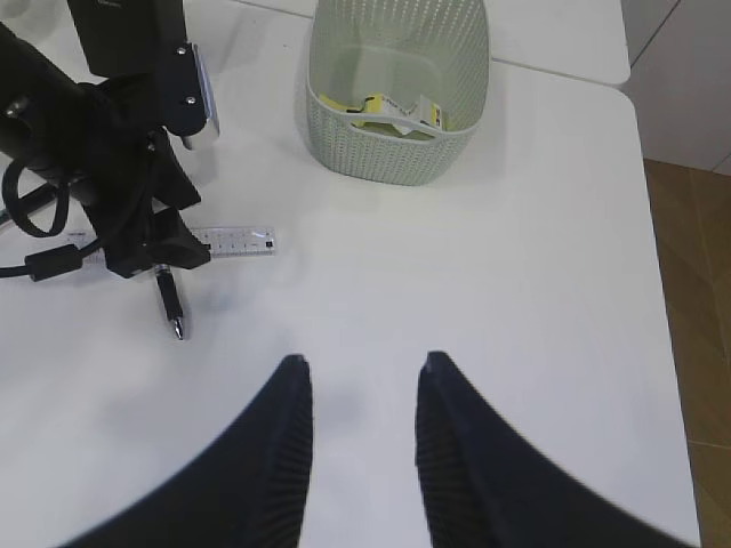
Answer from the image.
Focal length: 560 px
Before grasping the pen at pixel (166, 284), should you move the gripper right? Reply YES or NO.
NO
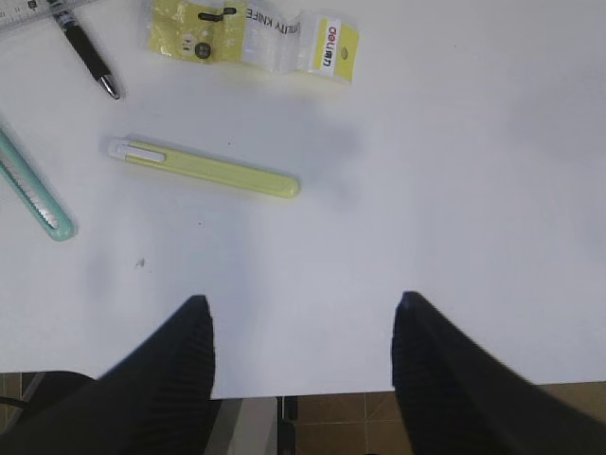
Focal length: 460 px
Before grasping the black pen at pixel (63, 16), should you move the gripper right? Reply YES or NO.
NO
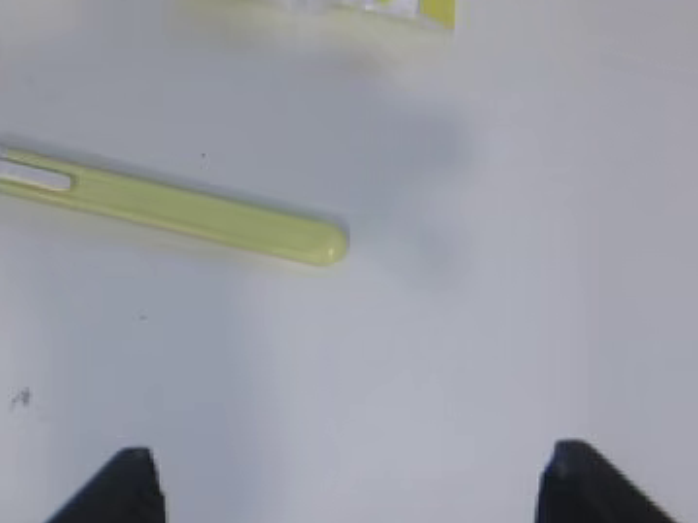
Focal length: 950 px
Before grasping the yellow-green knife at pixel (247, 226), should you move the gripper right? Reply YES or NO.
NO
